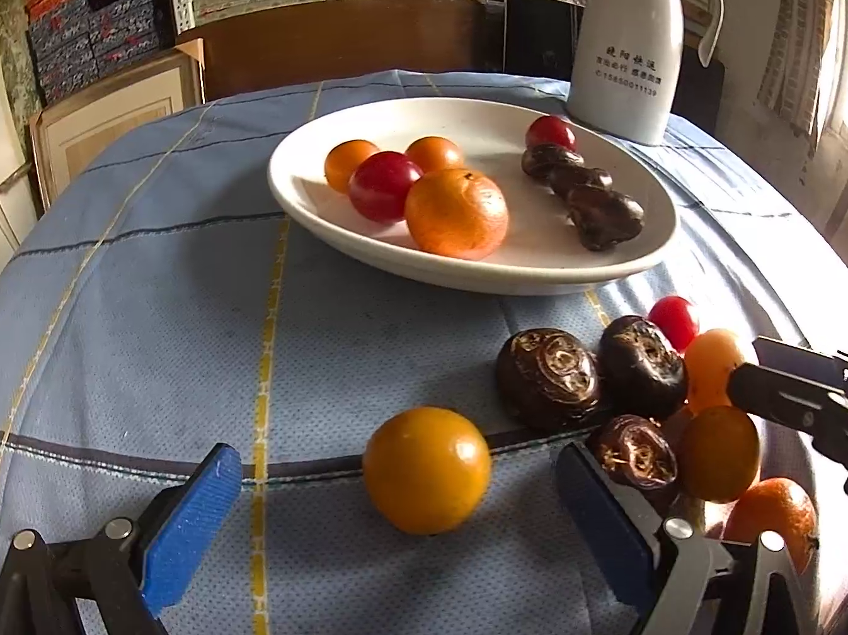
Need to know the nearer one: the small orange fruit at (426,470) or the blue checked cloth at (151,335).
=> The small orange fruit
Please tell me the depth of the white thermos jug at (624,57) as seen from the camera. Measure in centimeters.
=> 29.4 cm
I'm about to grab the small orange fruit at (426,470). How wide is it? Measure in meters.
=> 0.036 m
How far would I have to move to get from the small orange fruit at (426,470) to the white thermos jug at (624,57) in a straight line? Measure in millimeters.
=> 473 mm
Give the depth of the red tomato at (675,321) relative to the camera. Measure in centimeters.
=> 14.3 cm
